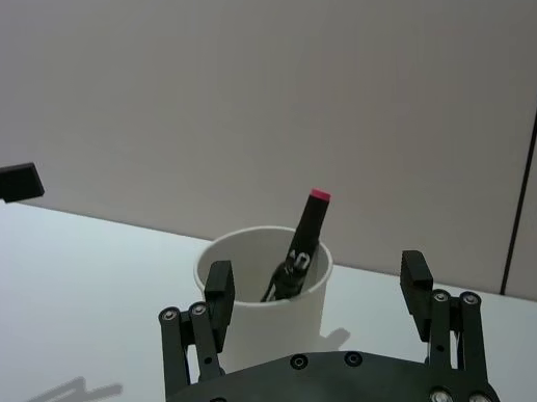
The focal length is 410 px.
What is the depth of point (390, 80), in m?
0.367
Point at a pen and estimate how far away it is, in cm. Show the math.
Location: (287, 279)
Edges: (290, 245), (313, 256)
Size in pixels = √((313 − 290)² + (256 − 245)²) = 25 px
Real size ≈ 1.8 cm
Depth = focal length × real size / size in pixels = 410 × 1.8 / 25 = 29.5 cm
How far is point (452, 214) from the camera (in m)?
0.393
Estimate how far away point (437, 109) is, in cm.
36.3
